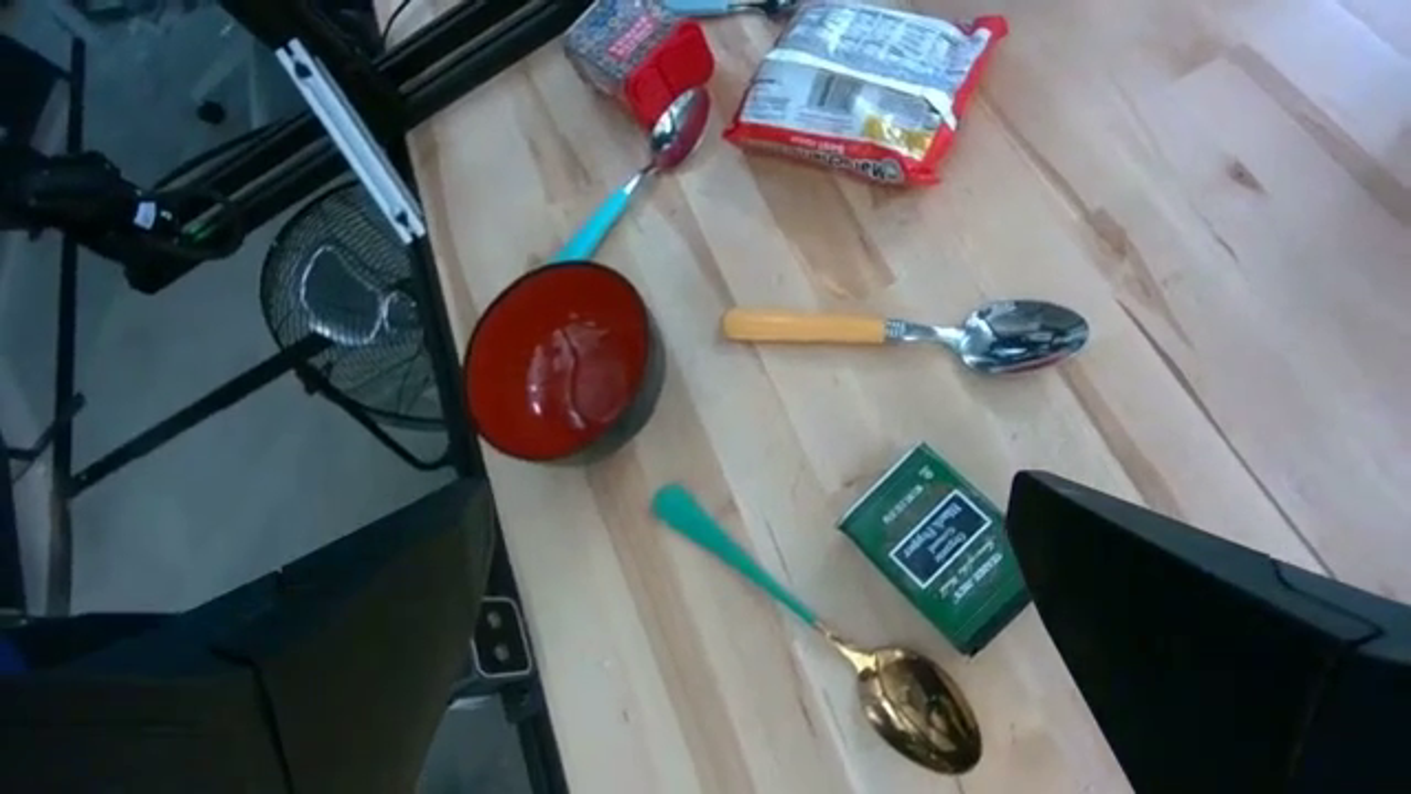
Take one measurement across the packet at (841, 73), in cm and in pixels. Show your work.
Actual size ≈ 11.8 cm
Edge pixels: (768, 55), (964, 105)
Size in pixels = sqrt((964 - 768)^2 + (105 - 55)^2) = 202 px
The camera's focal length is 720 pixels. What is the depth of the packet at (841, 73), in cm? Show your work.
Depth = focal length * actual size / size in pixels = 720 * 11.8 / 202 = 42.1 cm
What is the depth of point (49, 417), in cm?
199.5
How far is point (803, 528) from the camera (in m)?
0.375
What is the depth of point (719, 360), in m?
0.423
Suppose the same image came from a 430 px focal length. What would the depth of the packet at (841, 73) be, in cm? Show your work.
Depth = focal length * actual size / size in pixels = 430 * 11.8 / 202 = 25.1 cm
